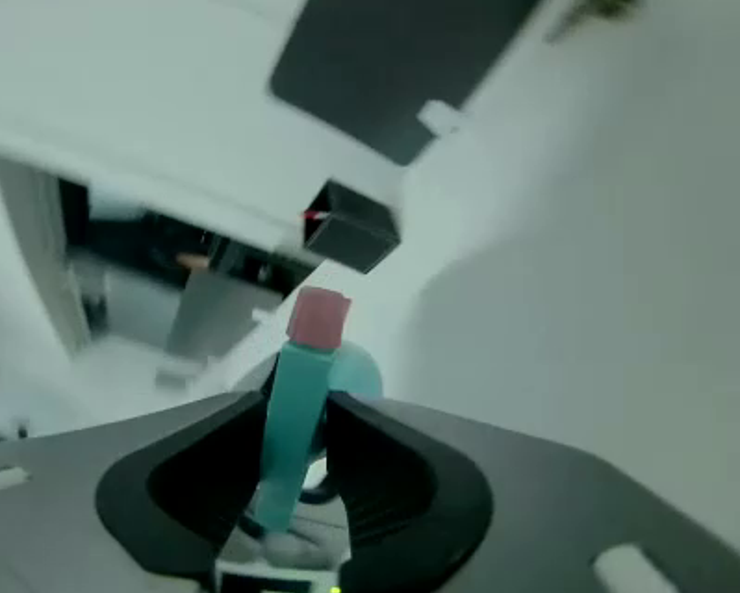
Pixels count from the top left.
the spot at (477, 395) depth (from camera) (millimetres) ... 270
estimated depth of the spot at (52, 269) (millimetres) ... 807
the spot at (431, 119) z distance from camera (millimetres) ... 330
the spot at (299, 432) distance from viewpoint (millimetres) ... 95
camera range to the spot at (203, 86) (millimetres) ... 384
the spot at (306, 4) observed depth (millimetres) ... 190
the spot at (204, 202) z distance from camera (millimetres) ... 589
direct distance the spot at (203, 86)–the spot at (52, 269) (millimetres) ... 1305
